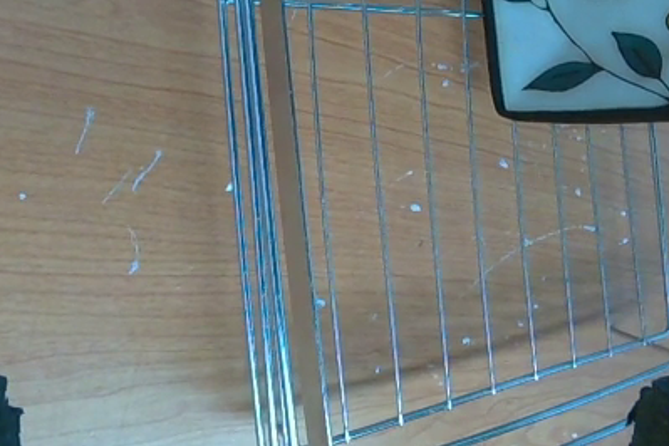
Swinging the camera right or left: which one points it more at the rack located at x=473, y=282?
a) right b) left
a
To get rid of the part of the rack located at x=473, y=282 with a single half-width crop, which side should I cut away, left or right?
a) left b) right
b
